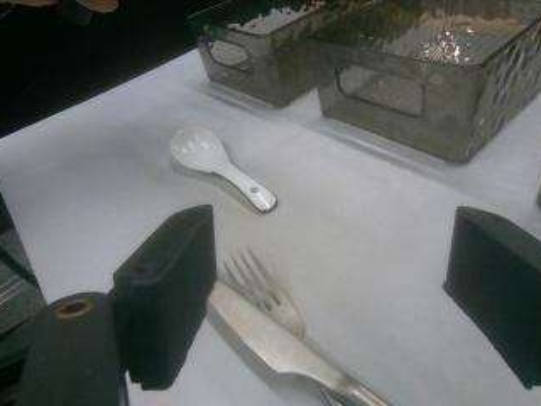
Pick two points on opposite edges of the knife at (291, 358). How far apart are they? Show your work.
Actual size ≈ 1.8 cm
Endpoints: (281, 373), (303, 343)
Size in the image = √((303 − 281)² + (373 − 343)²) = 37 px
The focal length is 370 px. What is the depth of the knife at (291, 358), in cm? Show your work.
Distance = focal length × actual size ÷ size in the image = 370 × 1.8 ÷ 37 = 18.0 cm
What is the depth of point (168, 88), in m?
0.478
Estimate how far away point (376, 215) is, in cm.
25.3
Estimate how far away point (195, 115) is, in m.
0.409
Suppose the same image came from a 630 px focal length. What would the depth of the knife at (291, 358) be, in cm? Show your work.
Distance = focal length × actual size ÷ size in the image = 630 × 1.8 ÷ 37 = 30.6 cm
